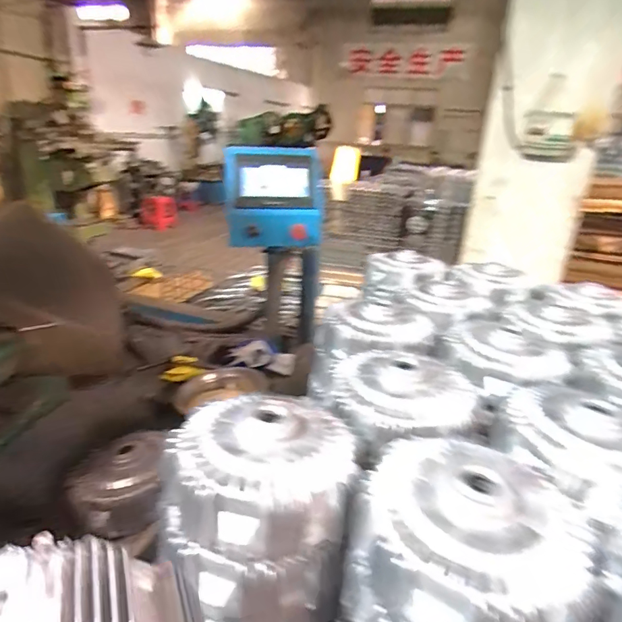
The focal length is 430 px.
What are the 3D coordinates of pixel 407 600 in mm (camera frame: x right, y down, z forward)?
(74, 223, 333)

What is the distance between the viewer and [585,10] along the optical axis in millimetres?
1291

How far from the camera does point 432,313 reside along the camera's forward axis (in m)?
0.790

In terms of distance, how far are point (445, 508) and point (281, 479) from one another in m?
0.141

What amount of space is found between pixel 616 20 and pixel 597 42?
0.077 m

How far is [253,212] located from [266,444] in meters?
0.711

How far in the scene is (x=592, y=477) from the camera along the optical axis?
43.6cm

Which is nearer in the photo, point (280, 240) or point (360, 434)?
point (360, 434)

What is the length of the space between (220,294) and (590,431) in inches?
65.65

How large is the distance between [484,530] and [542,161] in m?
1.420

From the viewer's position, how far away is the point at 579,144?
138.2 cm

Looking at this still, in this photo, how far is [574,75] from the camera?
4.247 feet

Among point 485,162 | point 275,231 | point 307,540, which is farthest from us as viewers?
point 485,162

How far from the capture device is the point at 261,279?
202.5cm

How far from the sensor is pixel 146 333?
1.322 meters

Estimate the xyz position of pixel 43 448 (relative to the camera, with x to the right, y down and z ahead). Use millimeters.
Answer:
(-541, 279, 874)

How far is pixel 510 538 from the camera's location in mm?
336

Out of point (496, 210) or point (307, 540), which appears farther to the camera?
point (496, 210)

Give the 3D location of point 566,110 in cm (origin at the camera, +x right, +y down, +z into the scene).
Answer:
(78.8, -61.9, 133.4)

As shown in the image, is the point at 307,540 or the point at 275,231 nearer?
the point at 307,540

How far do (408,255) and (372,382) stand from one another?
536 mm

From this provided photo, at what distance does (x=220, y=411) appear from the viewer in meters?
0.472

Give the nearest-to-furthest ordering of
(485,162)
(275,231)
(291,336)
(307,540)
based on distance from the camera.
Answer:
(307,540) → (275,231) → (291,336) → (485,162)
